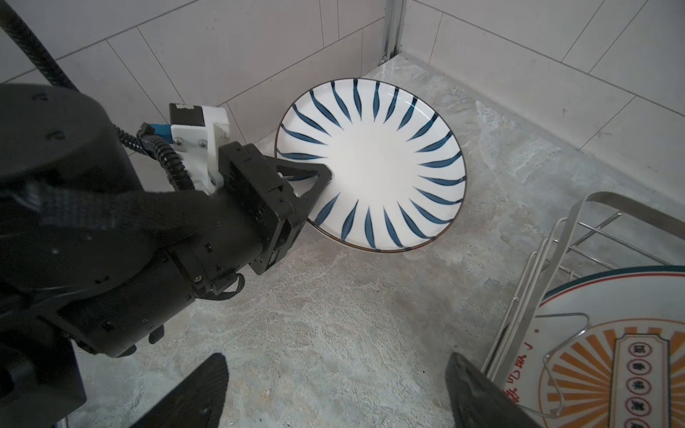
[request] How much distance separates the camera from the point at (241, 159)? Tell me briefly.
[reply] About 0.161 metres from the camera.
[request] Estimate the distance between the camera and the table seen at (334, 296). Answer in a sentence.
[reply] The table seen at (334, 296) sits about 0.294 metres away.
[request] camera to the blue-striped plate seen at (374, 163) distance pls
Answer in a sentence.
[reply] Its depth is about 0.282 metres.
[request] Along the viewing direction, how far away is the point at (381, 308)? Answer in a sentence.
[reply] That's 0.284 metres.
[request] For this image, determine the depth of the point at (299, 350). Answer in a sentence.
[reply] It's 0.271 metres away.
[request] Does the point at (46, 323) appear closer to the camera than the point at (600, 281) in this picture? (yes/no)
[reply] Yes
